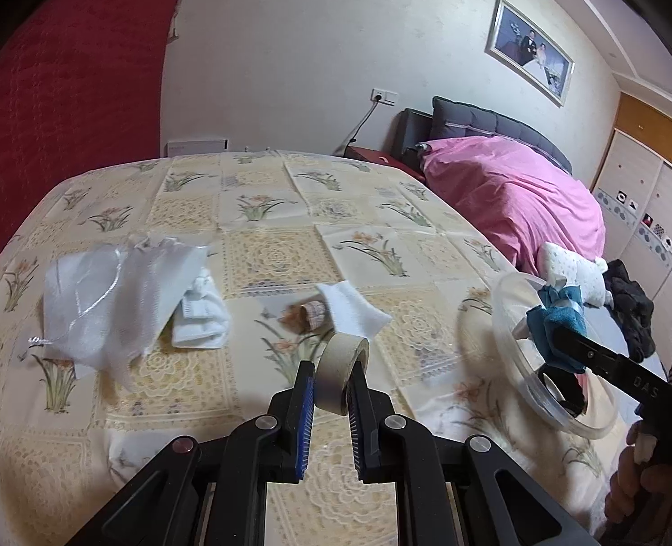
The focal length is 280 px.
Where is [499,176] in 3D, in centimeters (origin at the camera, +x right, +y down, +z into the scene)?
(69.8, -43.2, 99.6)

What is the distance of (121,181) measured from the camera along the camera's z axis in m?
0.324

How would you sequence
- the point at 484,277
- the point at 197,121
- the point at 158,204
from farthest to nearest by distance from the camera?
the point at 197,121, the point at 484,277, the point at 158,204

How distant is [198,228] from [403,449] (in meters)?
0.277

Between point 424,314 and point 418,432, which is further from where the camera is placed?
point 424,314

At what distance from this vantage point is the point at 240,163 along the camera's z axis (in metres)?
0.427

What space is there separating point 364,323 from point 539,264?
115.1 cm

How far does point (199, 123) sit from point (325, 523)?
1854 mm

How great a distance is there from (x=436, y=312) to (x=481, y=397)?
0.302ft

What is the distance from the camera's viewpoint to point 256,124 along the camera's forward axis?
1.486 meters

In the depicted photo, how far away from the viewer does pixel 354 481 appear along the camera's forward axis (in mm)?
123

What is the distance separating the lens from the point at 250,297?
0.213 meters

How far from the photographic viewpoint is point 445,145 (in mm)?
1448

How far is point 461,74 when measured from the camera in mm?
1447

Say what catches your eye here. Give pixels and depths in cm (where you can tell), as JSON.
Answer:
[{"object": "white cloth scrap", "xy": [354, 309], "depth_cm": 21.8}, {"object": "flowered tablecloth", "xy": [277, 255], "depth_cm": 26.0}, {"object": "white mesh bag", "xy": [106, 296]}, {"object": "folded white cloth", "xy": [201, 316], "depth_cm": 15.9}, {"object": "pouch", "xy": [556, 323], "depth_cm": 16.1}, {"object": "pink cover", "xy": [511, 197], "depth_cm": 93.5}]

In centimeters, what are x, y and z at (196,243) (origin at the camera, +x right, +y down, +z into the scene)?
(-13.6, -3.2, 24.8)

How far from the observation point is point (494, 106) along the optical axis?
5.281ft

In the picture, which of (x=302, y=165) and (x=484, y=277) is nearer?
(x=484, y=277)
